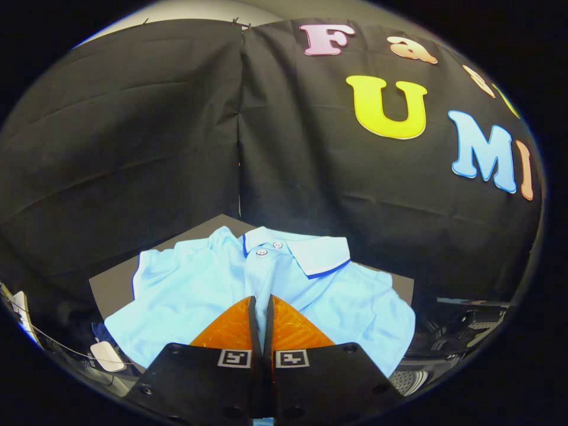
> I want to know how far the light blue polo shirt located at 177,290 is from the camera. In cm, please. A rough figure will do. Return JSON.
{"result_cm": 17}
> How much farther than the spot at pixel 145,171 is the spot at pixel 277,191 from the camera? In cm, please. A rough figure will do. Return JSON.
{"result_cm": 33}
